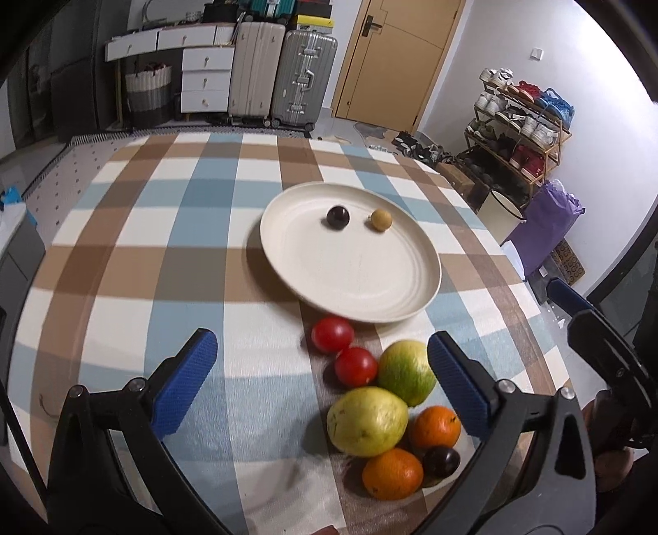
- I'd like the distance from the camera to the pale yellow-green pear-shaped fruit at (x=367, y=421). Answer in cm. Number only.
= 13.8
- From where this photo was taken, how far away is the small tan round fruit? Answer in cm. Number only.
= 34.8
- Give me the range from the camera to the small dark round fruit at (x=337, y=217). Answer in cm. Number only.
= 32.7
- Estimate how far from the lens the green-yellow round fruit at (x=407, y=372) is. Answer in cm. Number only.
= 17.4
- Range to the spot at pixel (x=245, y=157)? Answer in cm. Number only.
= 42.8
- I need to know if the spot at pixel (x=418, y=196) is closer than 20 centimeters to the camera. Yes or no?
= no
